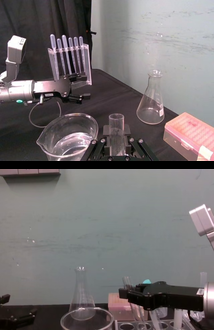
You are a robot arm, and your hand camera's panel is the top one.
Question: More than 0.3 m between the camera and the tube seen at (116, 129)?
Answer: no

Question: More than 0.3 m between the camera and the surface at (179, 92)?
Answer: yes

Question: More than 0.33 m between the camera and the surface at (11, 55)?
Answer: no

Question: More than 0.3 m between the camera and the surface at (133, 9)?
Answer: yes

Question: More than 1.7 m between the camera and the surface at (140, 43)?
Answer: no

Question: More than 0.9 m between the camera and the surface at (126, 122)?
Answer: no

